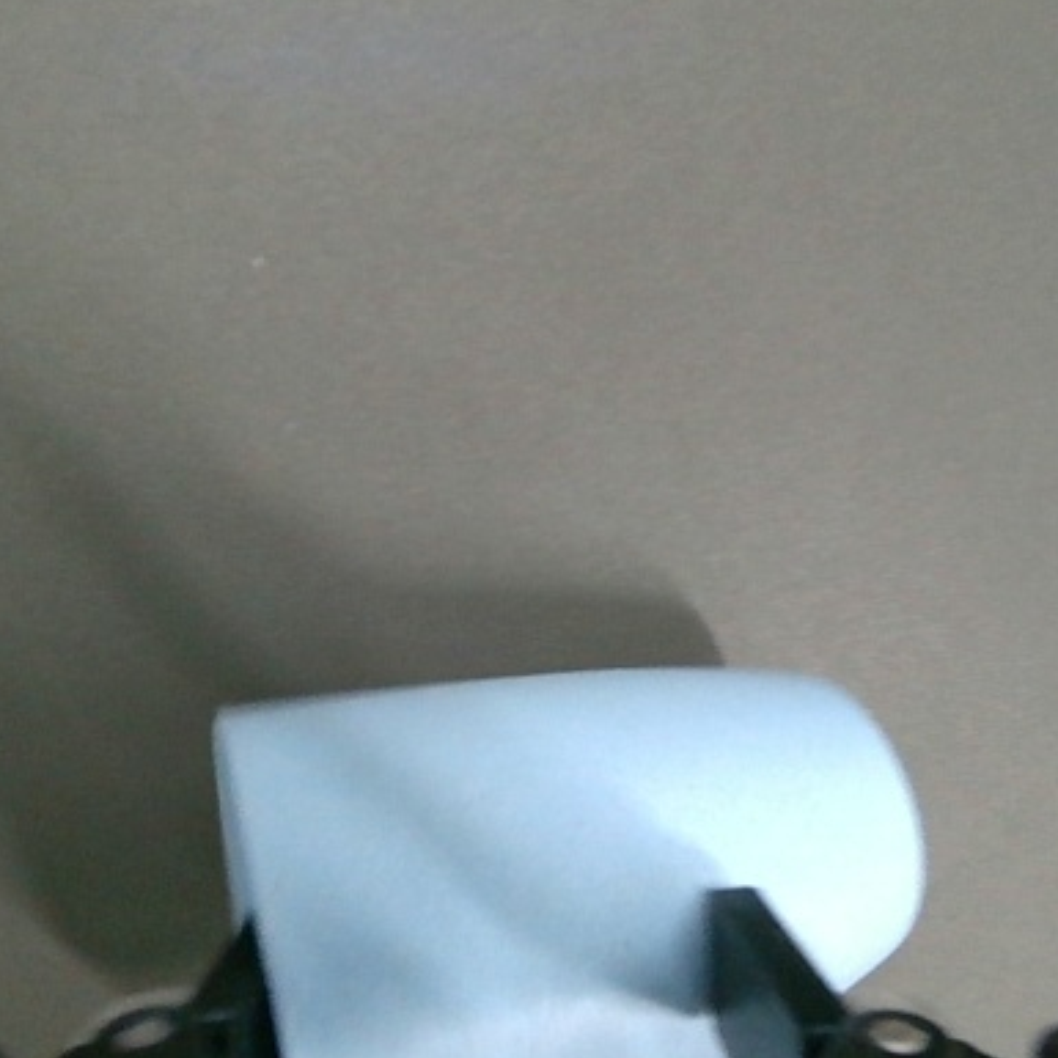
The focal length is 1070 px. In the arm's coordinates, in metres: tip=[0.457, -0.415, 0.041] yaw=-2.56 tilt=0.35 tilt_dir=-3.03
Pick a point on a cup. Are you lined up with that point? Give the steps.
Cup: at (553, 888)
Going straight down, the gripper lands at: (524, 972)
Error right in the picture ≈ 0.000 m
Error up in the picture ≈ 0.027 m
Picture right, in the arm's axes = (cos(yaw), sin(yaw)) = (cos(-2.56), sin(-2.56)) = (-0.836, -0.549)
Picture up, in the arm's axes = (-sin(yaw), cos(yaw)) = (0.549, -0.836)
Move = error right · picture right + error up · picture up = 0.000 · (-0.836, -0.549) + 0.027 · (0.549, -0.836) = (0.015, -0.023) m
Goal = tip + move = (0.457, -0.415) + (0.015, -0.023) = (0.472, -0.438) m
Length of the move = √(0.015² + (-0.023)²) = 0.027 m
Lined up (within 0.02 m)? 0.027 ≥ 0.02, so no
